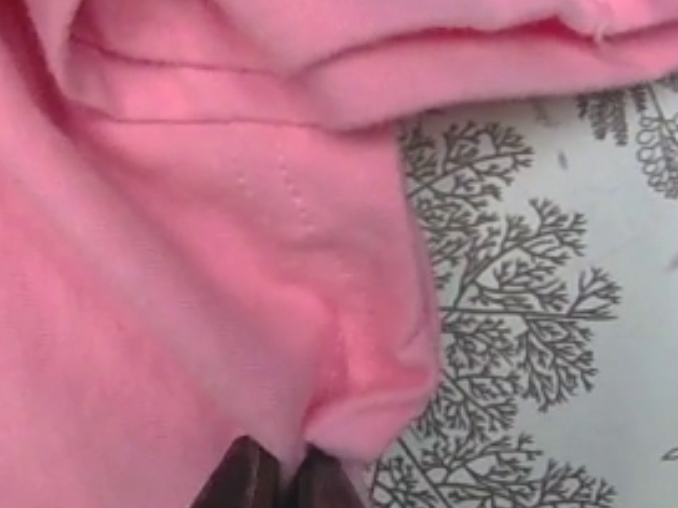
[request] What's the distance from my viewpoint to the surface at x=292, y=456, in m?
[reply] 0.136 meters
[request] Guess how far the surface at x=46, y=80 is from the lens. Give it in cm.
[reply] 13.3 centimeters
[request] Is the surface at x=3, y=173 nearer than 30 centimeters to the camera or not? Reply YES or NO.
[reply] YES
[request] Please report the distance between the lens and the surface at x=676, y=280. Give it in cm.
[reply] 15.6 centimeters
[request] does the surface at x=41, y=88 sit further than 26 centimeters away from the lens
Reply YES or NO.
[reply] NO
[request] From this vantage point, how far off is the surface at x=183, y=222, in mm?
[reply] 139 millimeters
